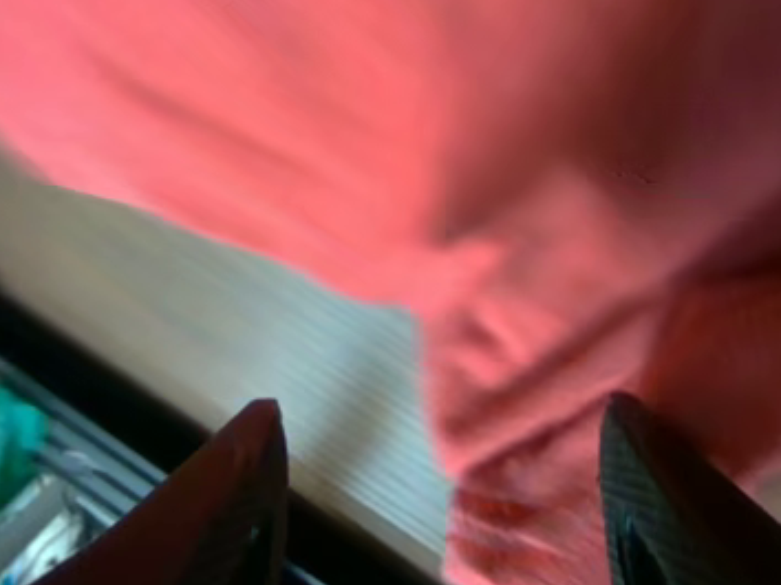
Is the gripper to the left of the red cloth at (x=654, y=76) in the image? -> yep
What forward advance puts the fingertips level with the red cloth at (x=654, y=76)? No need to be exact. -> 3 in
